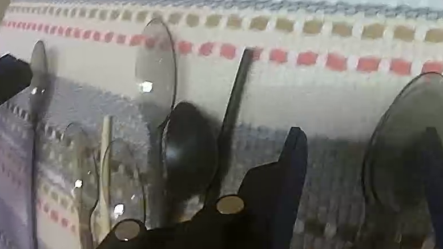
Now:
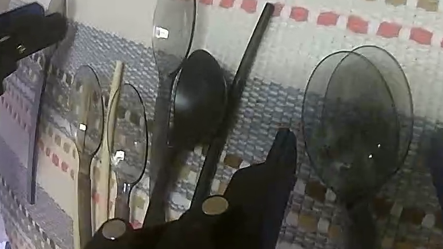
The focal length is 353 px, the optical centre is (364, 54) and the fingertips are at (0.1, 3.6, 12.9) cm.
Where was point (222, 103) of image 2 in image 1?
[213, 151]
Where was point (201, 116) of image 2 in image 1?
[194, 166]
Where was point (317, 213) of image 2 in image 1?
out of view
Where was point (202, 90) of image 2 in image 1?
[192, 140]
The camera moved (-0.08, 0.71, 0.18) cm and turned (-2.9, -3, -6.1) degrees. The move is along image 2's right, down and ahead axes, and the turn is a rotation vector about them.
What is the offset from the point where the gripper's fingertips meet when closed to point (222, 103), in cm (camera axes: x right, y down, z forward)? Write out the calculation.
Match in image 1: (213, 151)
Lens distortion: too large to triangulate
Depth by eye: about 13.0 cm
Right of the camera: about -5.6 cm
Down from the camera: about 1.9 cm
Offset = (right, down, depth) - fingertips = (-5.6, 1.9, 13.0) - (0.1, 3.6, 12.9) = (-5.7, -1.7, 0.1) cm
Between the fingers? no
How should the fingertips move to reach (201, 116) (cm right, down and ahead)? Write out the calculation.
Match in image 1: (194, 166)
Lens distortion: too large to triangulate
Depth by eye: about 13.1 cm
Right of the camera: about -6.6 cm
Down from the camera: about 2.5 cm
Offset = (right, down, depth) - fingertips = (-6.6, 2.5, 13.1) - (0.1, 3.6, 12.9) = (-6.7, -1.1, 0.2) cm
Between the fingers? no
